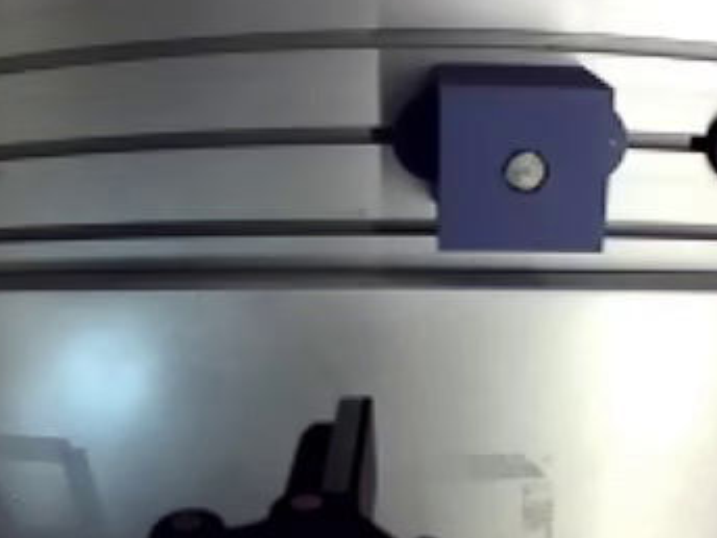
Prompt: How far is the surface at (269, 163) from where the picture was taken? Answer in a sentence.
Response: The distance from the camera to the surface at (269, 163) is 16.4in.

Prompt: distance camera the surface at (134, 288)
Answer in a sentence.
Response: The depth of the surface at (134, 288) is 17.2in.

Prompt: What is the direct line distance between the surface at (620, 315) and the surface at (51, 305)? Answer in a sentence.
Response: In the real scene, the surface at (620, 315) and the surface at (51, 305) are separated by 12.8in, point to point.

